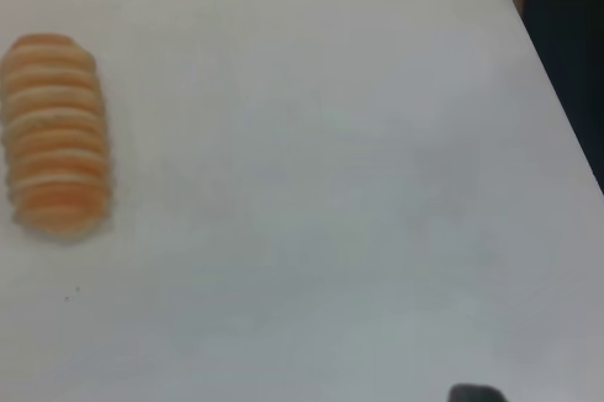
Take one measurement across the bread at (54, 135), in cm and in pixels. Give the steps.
Actual size ≈ 6.4 cm
Endpoints: (1, 141), (107, 131)
Size in the image = √((107 − 1)² + (141 − 131)²) = 106 px
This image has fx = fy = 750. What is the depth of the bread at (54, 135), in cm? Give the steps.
Depth = focal length × actual size ÷ size in the image = 750 × 6.4 ÷ 106 = 45.3 cm
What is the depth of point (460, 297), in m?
0.45
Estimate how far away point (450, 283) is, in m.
0.46
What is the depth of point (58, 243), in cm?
46.7
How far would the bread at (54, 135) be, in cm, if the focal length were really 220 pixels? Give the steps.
Depth = focal length × actual size ÷ size in the image = 220 × 6.4 ÷ 106 = 13.3 cm
